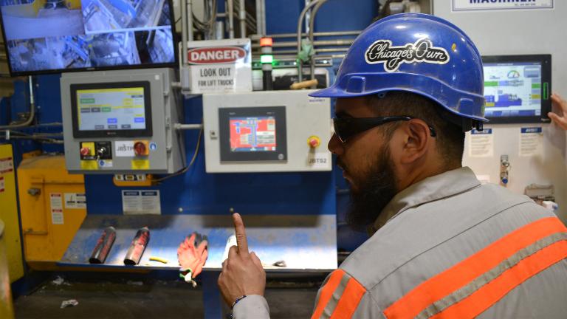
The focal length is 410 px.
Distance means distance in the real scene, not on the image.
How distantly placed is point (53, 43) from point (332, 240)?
6.80 feet

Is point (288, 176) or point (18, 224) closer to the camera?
point (288, 176)

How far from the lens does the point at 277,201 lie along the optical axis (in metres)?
2.47

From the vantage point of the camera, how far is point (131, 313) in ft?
10.5

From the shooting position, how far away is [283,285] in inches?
137

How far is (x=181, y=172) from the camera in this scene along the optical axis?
2504 mm

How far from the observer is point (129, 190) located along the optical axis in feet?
8.48

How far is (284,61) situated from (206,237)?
48.3 inches

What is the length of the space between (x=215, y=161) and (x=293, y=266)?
716 mm

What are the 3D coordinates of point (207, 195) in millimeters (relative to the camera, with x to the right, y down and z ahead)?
(-461, 218, 2518)

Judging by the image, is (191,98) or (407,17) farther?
(191,98)

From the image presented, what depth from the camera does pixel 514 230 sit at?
822 mm

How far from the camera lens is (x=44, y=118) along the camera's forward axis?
3.72 meters

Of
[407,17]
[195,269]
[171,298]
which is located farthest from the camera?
[171,298]

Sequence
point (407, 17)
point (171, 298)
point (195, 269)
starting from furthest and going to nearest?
point (171, 298), point (195, 269), point (407, 17)

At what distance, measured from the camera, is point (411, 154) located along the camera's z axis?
1.02m

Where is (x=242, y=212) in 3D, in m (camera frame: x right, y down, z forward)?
(-0.25, 0.32, 2.50)

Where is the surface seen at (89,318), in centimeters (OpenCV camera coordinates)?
(-146, 120, 311)

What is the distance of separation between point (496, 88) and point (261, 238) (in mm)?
1532

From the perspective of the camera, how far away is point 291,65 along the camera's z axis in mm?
2668

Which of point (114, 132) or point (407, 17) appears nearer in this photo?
point (407, 17)

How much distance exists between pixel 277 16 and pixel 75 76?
174cm

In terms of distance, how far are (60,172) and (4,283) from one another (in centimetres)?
96
